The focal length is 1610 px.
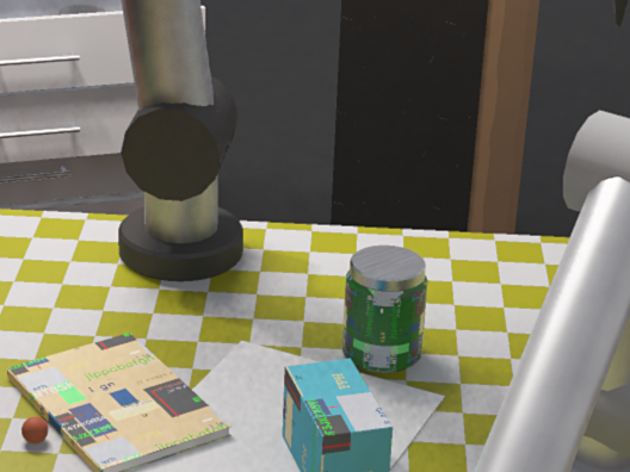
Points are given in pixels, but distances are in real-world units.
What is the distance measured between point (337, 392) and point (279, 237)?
18.73 inches

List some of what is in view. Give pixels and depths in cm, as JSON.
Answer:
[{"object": "ball", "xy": [35, 429], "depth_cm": 149.3}, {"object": "jar", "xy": [384, 309], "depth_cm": 160.7}, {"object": "box", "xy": [337, 433], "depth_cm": 140.1}, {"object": "book", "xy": [117, 404], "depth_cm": 154.9}]

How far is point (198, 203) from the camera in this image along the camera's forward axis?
1.79 meters

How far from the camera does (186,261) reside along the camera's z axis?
5.868 ft

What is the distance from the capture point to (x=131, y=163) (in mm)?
1753

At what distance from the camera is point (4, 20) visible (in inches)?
114.12

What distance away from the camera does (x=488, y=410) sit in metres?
1.59

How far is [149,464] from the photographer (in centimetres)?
148.3

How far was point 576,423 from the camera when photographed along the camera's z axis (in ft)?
4.01

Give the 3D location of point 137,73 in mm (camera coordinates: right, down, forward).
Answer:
(-191, -176, 1737)

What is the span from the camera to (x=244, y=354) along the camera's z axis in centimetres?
166.4

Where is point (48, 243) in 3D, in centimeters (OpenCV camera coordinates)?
(-31.1, 0.9, 187.3)
